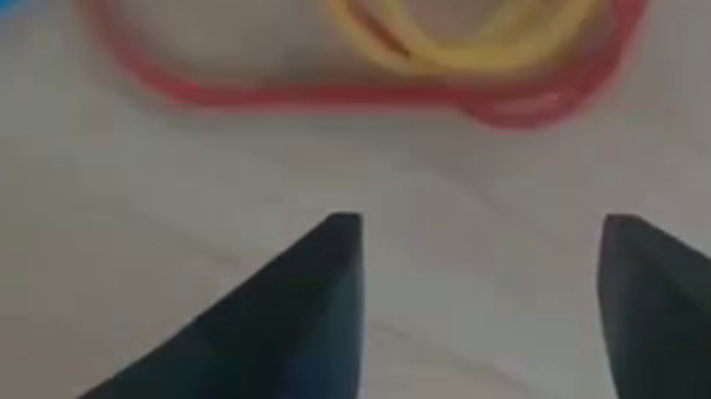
Who's closer to the camera, the spot at x=429, y=368 or the spot at x=321, y=342? Answer in JSON.
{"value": "spot at x=321, y=342"}
When you look at this photo, can you tell me which of the two, the spot at x=574, y=355 or the spot at x=138, y=104, is positioned farther away from the camera that took it? Answer in JSON.
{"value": "spot at x=574, y=355"}
What's the camera's distance to the spot at x=418, y=233 in mm? Answer in JSON.
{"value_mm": 124}
Could you estimate how far the spot at x=474, y=363 is from the camera in mm? Answer in JSON.
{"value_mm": 136}
Need depth of the spot at x=437, y=191 from the camera. Measure in mm. Answer in JSON.
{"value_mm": 121}
Please determine how far apart the spot at x=418, y=233 and the spot at x=321, y=342 are. Measure in mm. Answer in JSON.
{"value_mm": 53}
